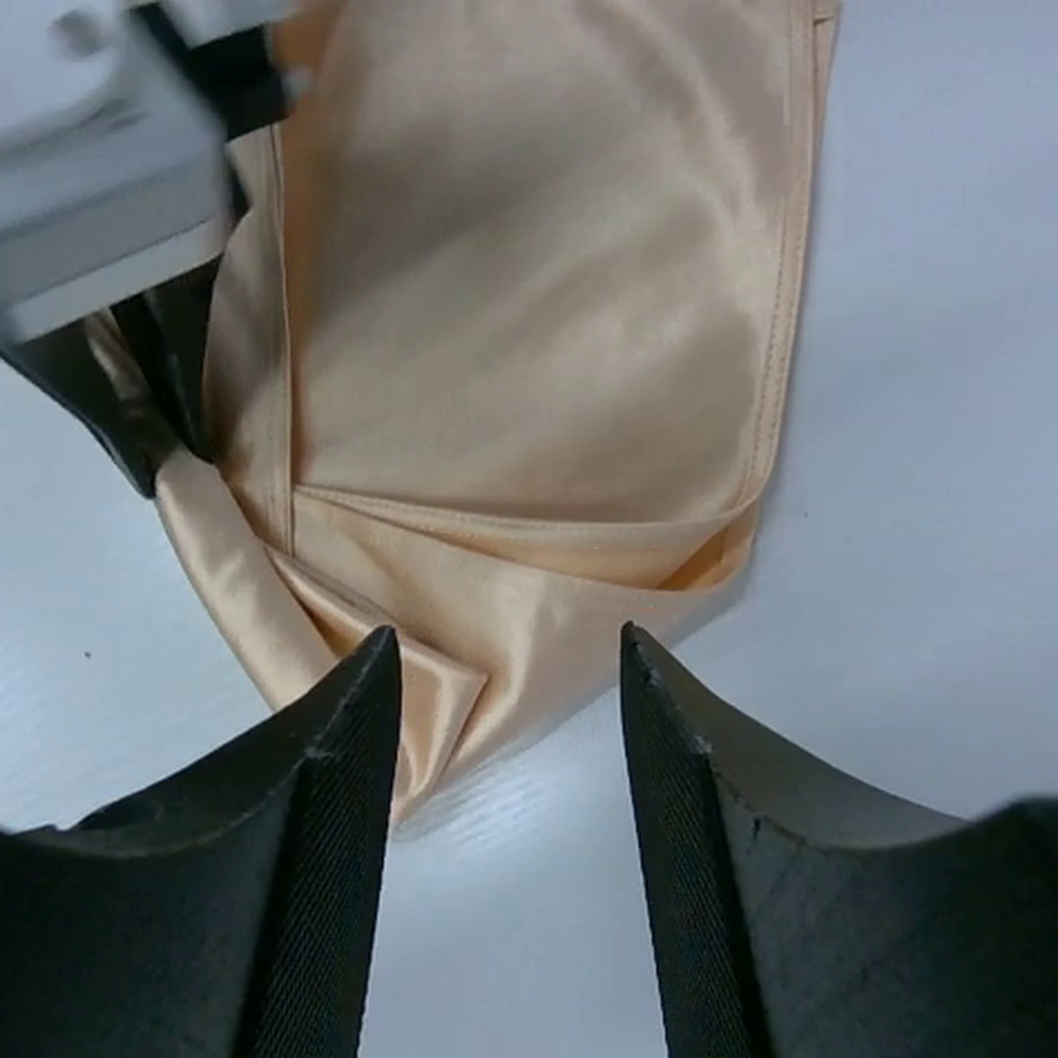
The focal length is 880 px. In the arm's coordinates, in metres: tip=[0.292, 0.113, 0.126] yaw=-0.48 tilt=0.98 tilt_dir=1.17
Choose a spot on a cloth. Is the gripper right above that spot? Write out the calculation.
Cloth: pixel (505, 313)
Where the gripper would land: (556, 649)
Error right in the picture: about -0.015 m
Error up in the picture: about 0.105 m
Picture right, in the arm's axes = (cos(yaw), sin(yaw)) = (cos(-0.48), sin(-0.48)) = (0.887, -0.462)
Picture up, in the arm's axes = (-sin(yaw), cos(yaw)) = (0.462, 0.887)
Move = error right * picture right + error up * picture up = -0.015 * (0.887, -0.462) + 0.105 * (0.462, 0.887) = (0.035, 0.100) m
Target = tip + move = (0.292, 0.113) + (0.035, 0.100) = (0.327, 0.213) m
Distance to move = sqrt(0.035^2 + 0.100^2) = 0.106 m
Lined up (within 0.02 m)? 0.106 >= 0.02, so no
